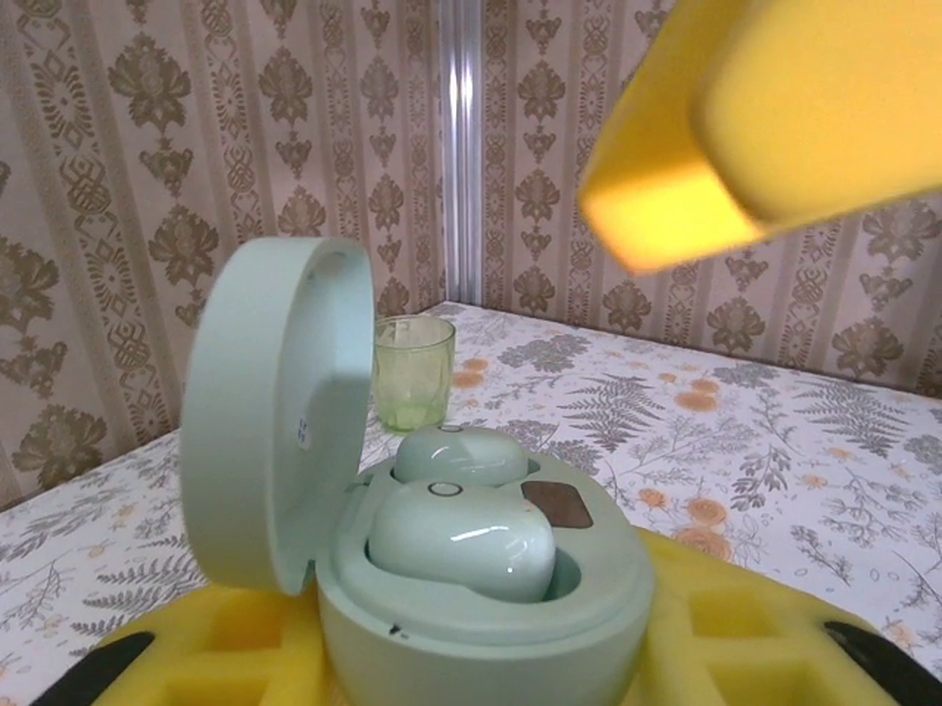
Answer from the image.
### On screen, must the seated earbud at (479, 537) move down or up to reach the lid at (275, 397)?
up

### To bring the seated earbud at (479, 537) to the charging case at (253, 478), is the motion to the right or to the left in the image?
left

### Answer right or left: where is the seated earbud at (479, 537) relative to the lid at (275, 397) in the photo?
right

